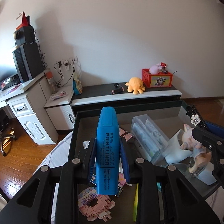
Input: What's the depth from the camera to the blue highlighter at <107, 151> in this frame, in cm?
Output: 9.8cm.
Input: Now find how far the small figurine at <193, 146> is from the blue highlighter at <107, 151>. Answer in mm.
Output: 132mm.
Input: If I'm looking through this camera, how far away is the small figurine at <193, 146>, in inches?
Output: 4.7in.
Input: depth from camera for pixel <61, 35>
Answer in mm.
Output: 815mm.
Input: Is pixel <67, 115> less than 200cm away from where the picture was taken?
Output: Yes.
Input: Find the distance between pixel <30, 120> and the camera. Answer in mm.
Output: 789mm.
